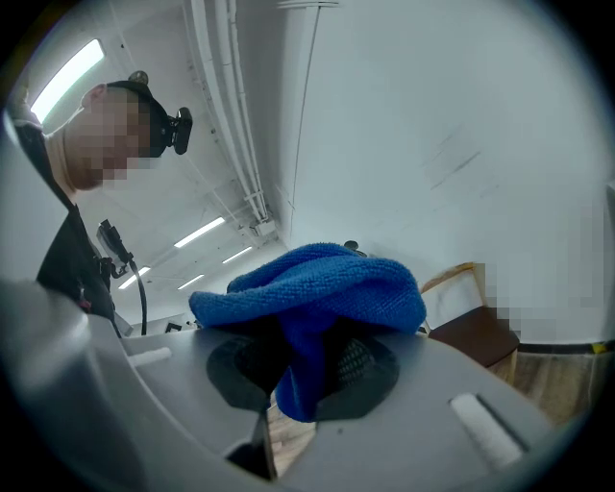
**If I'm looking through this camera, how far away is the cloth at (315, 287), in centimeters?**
The camera is 7.1 cm from the cloth at (315, 287).

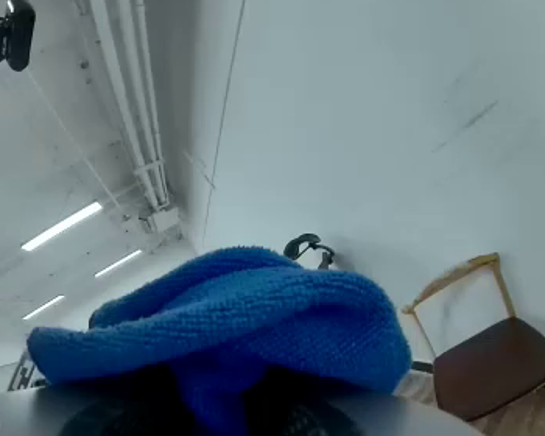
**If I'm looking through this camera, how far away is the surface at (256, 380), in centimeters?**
The camera is 8.0 cm from the surface at (256, 380).

